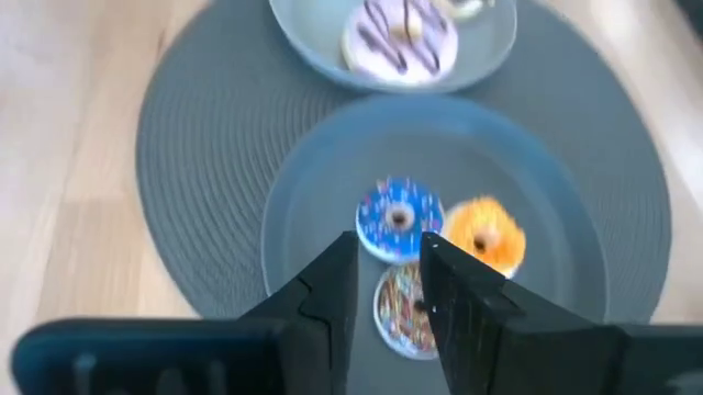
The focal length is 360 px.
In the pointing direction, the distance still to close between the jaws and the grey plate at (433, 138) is 5.9 inches.
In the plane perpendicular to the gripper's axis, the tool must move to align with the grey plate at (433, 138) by 1.8 inches right and 0.3 inches up.
